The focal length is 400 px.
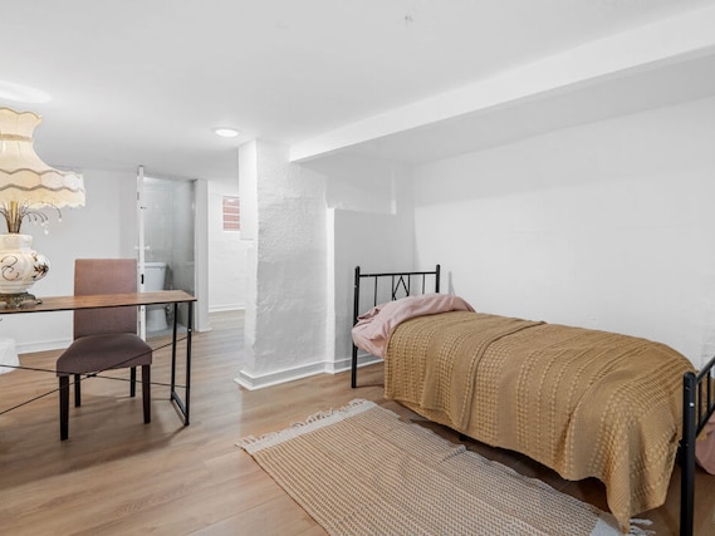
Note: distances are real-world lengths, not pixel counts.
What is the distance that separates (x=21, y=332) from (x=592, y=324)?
5350 mm

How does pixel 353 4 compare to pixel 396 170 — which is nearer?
pixel 353 4

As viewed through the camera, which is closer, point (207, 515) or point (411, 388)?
point (207, 515)

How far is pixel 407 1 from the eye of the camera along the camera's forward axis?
1406mm

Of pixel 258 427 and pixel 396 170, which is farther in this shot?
pixel 396 170

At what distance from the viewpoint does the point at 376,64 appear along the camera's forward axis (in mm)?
1891

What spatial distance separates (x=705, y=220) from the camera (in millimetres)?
2277

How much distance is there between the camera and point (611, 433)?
1490 mm

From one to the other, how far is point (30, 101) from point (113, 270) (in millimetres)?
1137

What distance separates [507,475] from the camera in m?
1.98

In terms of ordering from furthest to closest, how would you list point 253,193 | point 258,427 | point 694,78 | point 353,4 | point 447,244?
point 447,244 > point 253,193 > point 258,427 > point 694,78 > point 353,4

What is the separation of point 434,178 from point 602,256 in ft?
5.79

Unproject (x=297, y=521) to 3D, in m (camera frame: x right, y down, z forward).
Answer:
(-0.25, 1.07, 1.71)

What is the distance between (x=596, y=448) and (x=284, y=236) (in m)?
2.61

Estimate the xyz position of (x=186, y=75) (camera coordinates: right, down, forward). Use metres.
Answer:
(-0.85, -0.96, 2.05)

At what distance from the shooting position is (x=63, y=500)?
1865 mm

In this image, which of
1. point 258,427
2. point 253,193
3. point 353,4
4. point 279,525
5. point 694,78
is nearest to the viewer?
point 353,4

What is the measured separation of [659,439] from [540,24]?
1.64 metres

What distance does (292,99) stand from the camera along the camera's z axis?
2.37 meters

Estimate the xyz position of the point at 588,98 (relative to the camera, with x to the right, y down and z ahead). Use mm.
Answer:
(1357, -995, 2301)

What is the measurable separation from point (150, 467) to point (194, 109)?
2.05 m

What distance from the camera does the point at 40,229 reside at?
4.49 m

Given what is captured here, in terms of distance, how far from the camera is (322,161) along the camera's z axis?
360 cm
